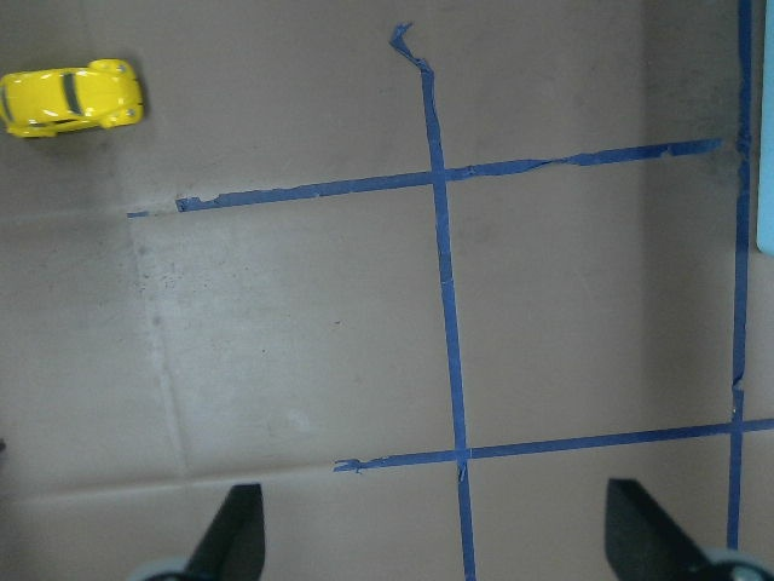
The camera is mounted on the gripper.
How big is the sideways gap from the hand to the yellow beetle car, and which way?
Left 10.3 inches.
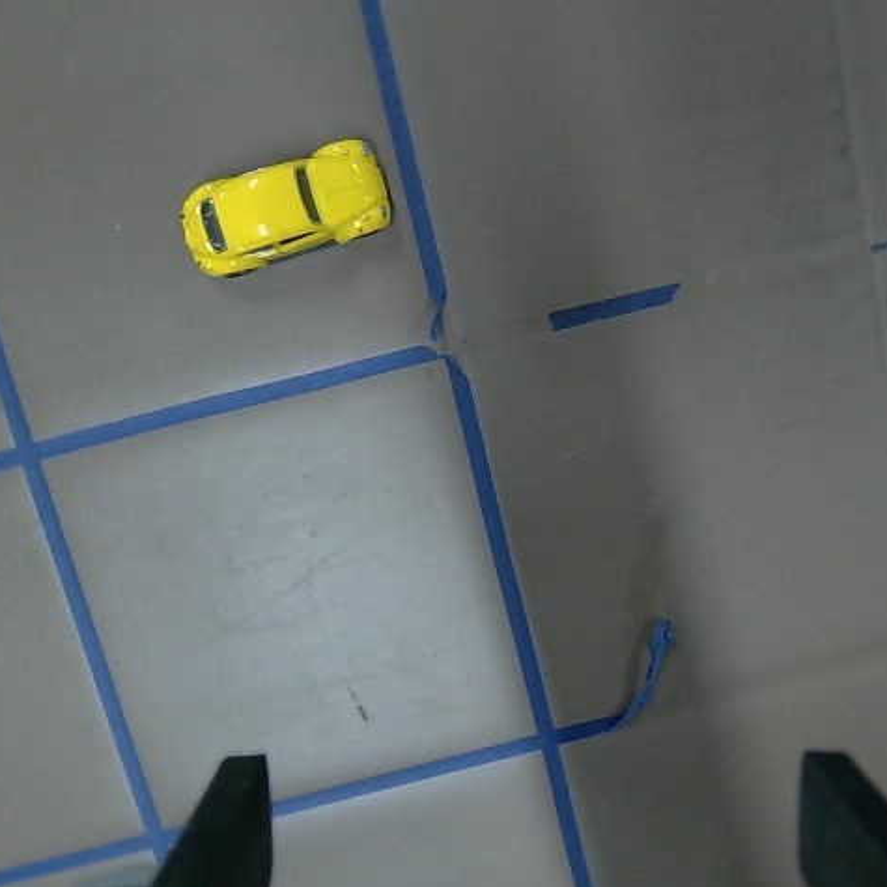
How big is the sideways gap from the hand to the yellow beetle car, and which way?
Left 4.3 inches.
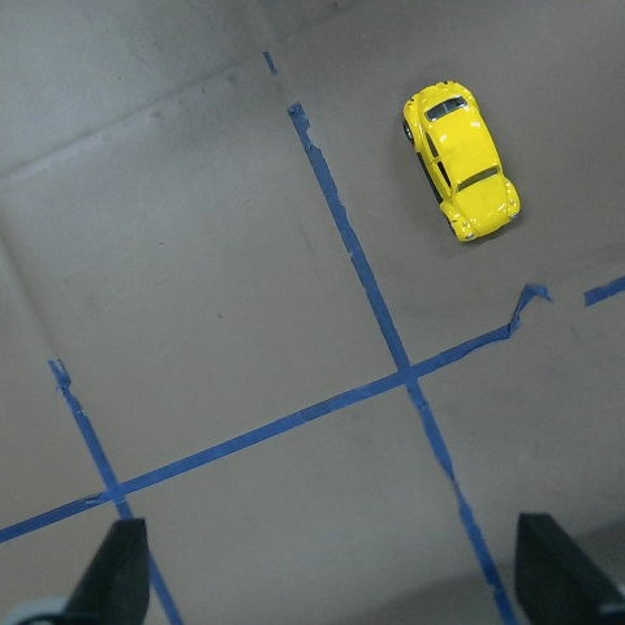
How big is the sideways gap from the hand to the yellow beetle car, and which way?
Right 3.3 inches.
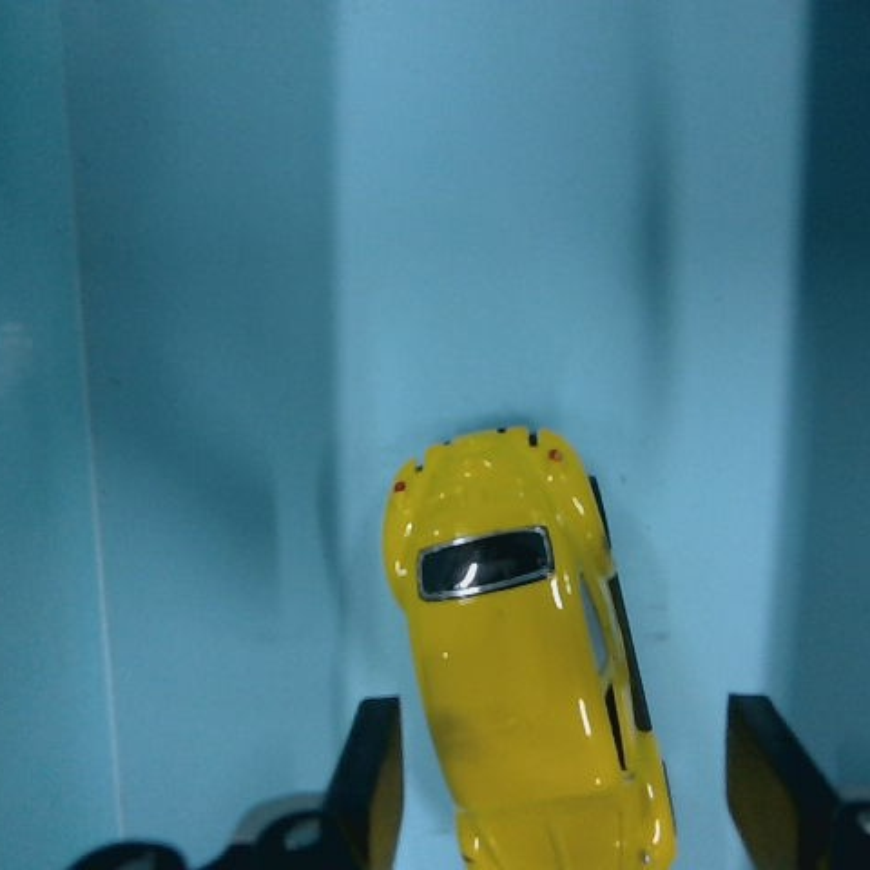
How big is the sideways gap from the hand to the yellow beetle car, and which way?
Left 0.5 inches.
